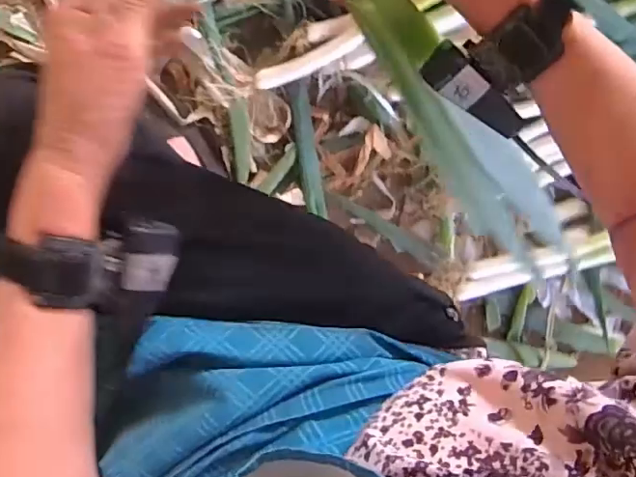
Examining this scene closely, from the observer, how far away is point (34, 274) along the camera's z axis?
270 mm

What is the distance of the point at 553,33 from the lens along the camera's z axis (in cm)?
29.7

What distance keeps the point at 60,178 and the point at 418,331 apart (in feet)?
0.853

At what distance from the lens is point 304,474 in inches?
10.81

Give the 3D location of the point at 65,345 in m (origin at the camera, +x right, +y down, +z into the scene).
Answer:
(-0.126, 0.059, 0.283)

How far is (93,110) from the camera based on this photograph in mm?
277

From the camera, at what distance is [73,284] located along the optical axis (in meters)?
0.282

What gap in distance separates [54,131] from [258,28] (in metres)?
0.537

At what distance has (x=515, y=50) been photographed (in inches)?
12.18

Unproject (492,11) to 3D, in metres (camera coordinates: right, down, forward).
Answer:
(0.102, -0.122, 0.308)

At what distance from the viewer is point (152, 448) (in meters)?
0.321

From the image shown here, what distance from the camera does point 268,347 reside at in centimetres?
34.1

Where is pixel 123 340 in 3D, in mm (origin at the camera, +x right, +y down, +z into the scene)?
(-109, 61, 326)

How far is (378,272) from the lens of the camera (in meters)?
0.416
